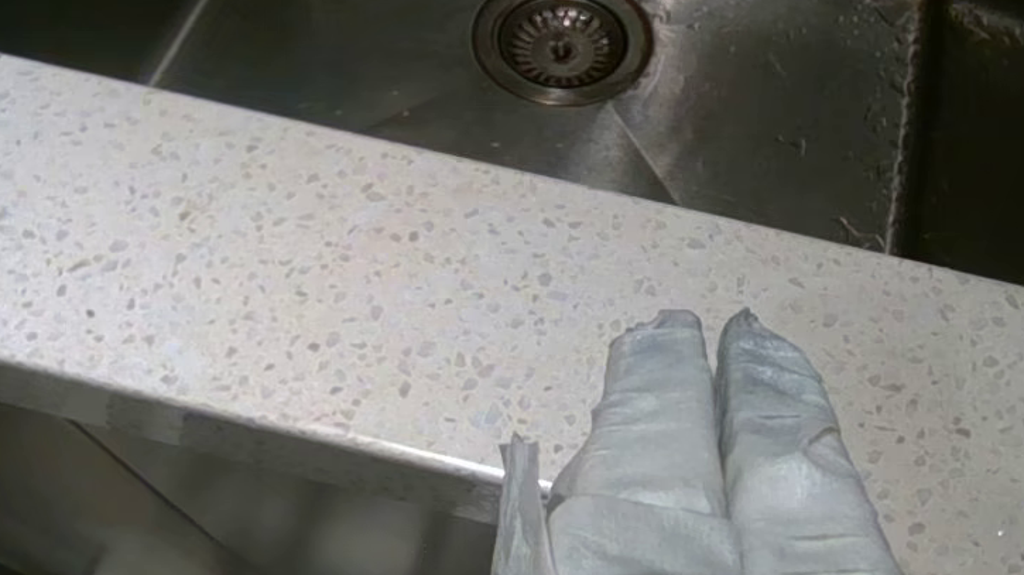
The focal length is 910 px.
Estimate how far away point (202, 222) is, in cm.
26.5
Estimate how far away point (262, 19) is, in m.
0.589
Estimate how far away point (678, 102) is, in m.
0.577
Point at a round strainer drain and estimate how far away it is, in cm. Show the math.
Pixel: (561, 37)
Endpoints: (473, 39), (649, 39)
Size in pixels = 649 − 473 = 176 px
Real size ≈ 11.5 cm
Depth = focal length × real size ÷ size in pixels = 910 × 11.5 ÷ 176 = 59.5 cm
